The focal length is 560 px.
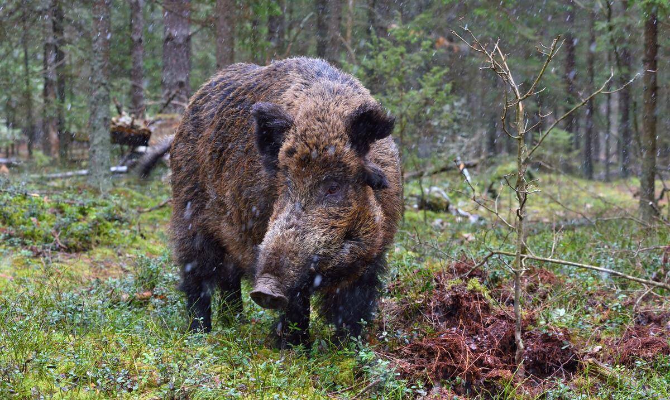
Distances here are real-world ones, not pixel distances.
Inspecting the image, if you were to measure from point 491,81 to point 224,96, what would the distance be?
18916 mm

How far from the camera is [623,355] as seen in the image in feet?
13.8

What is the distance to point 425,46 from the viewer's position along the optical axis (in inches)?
426

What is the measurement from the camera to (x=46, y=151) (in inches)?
882

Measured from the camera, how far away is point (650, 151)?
8867 mm

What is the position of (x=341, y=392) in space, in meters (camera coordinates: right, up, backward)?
(0.04, -1.30, -3.77)

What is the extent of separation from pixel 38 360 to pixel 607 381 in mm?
3652

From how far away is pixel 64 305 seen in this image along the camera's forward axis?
14.8ft

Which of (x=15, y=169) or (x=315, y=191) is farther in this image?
(x=15, y=169)

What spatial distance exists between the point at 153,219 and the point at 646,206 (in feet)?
27.3

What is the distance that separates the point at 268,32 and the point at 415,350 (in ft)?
50.6

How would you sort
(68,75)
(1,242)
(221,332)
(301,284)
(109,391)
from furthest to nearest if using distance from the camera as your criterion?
(68,75)
(1,242)
(221,332)
(301,284)
(109,391)

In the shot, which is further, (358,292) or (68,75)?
(68,75)

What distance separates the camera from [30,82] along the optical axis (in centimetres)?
1581

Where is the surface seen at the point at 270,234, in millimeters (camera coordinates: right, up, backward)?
(-436, -234, -3785)

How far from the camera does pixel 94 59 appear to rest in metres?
10.5

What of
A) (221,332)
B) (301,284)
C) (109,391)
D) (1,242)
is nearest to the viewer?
(109,391)

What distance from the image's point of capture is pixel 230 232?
5180mm

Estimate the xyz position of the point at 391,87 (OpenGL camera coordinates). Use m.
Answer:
(1.20, 2.40, -11.93)

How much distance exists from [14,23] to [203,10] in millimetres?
5538

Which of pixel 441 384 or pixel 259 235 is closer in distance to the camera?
pixel 441 384

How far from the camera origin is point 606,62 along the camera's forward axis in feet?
73.6

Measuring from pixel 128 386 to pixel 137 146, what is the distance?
473 inches
